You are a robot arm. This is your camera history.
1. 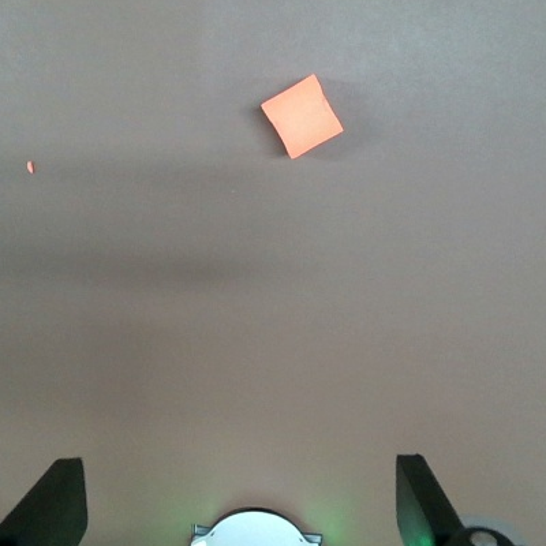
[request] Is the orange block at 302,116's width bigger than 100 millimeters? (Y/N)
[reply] N.
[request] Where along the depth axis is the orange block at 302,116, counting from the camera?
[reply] 554 millimeters.
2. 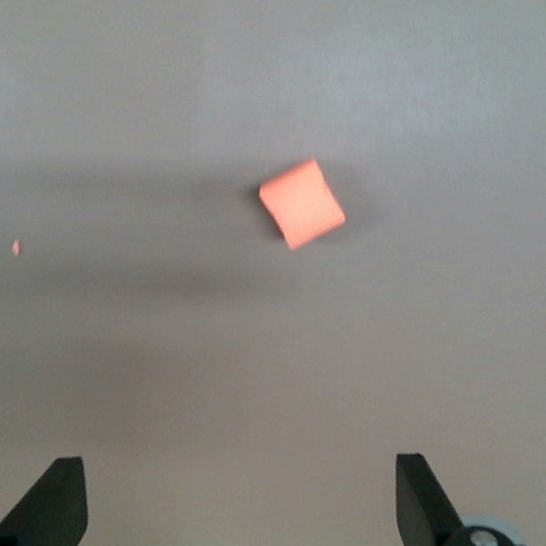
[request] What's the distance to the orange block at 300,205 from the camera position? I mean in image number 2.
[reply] 525 millimeters.
